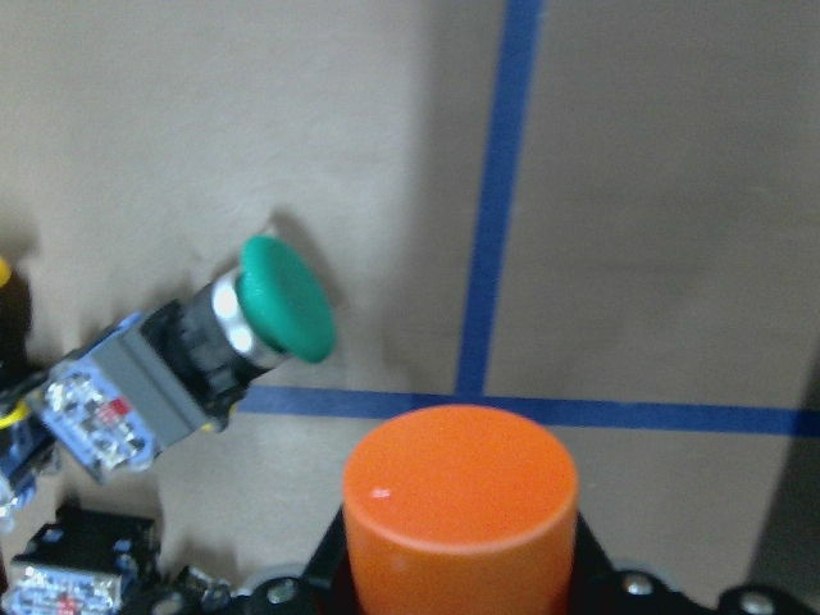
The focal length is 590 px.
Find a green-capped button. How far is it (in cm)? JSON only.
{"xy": [286, 308], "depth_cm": 15.0}
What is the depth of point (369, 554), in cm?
11.4
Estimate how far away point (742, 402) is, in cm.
20.2
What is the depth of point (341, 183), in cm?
17.7
